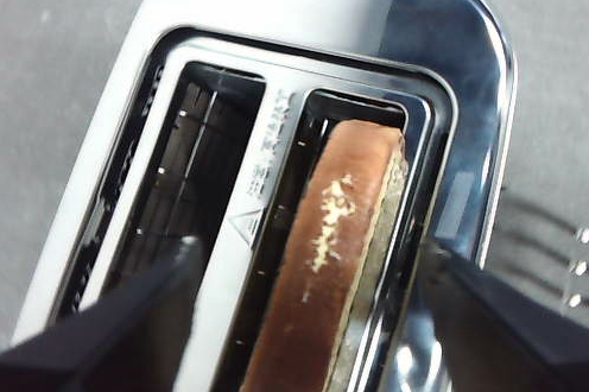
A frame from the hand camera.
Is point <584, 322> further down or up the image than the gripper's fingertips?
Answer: Down.
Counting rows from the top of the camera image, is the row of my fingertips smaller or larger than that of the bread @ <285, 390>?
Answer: Smaller.
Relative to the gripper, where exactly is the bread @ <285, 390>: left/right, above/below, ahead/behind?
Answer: 0.6 cm left, 2.9 cm down and 1.3 cm back.
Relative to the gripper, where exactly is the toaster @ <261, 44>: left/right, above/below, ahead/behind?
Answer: 1.9 cm left, 3.6 cm up and 9.6 cm forward.
